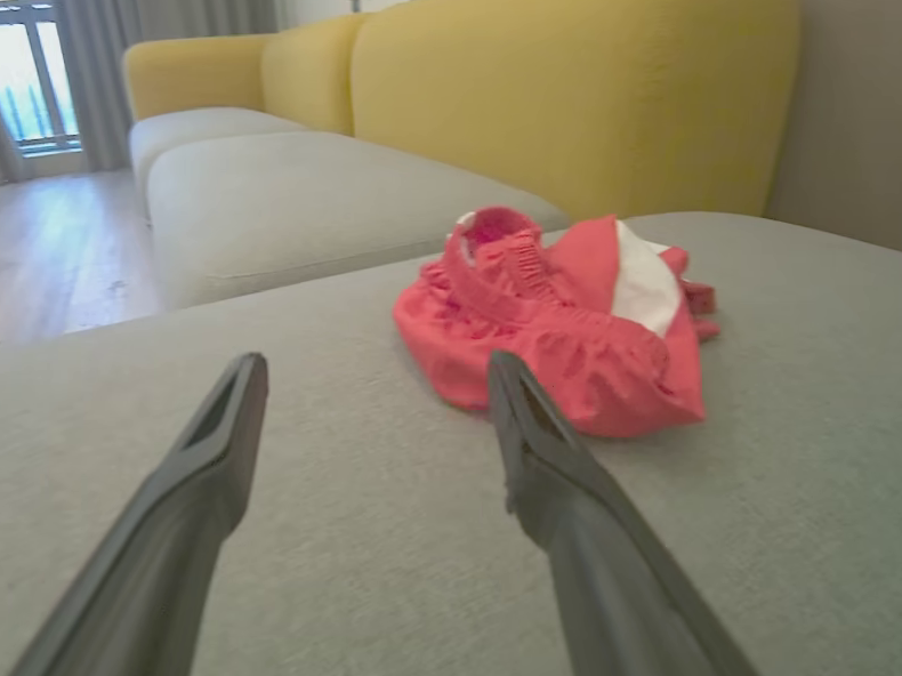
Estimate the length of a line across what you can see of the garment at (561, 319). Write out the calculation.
Real span ~ 16.3 cm
Edge pixels: (401, 295), (698, 340)
Span in pixels = sqrt((698 - 401)**2 + (340 - 295)**2) = 300 px
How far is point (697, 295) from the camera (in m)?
0.35
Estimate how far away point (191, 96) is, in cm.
261.8
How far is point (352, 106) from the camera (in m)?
1.68
